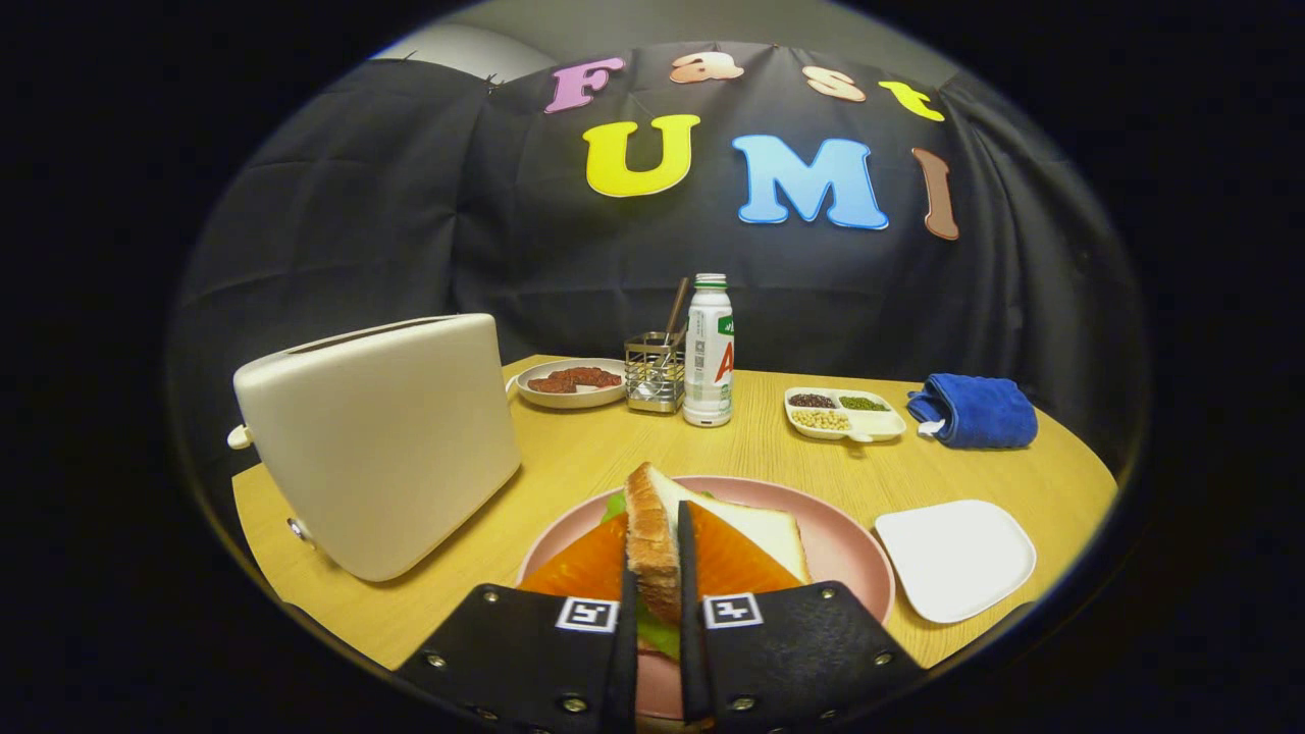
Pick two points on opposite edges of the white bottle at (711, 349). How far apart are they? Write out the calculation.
Actual size ~ 5.8 cm
Opposite edges: (684, 349), (733, 350)
Size in pixels = sqrt((733 - 684)**2 + (350 - 349)**2) = 49 px
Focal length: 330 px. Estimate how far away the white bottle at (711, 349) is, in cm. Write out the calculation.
Distance = focal length * actual size / size in pixels = 330 * 5.8 / 49 = 39.1 cm
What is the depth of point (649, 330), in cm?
77.6
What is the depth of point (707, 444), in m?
0.365
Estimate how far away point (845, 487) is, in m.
0.266
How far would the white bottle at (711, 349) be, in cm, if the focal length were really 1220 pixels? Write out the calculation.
Distance = focal length * actual size / size in pixels = 1220 * 5.8 / 49 = 144.4 cm
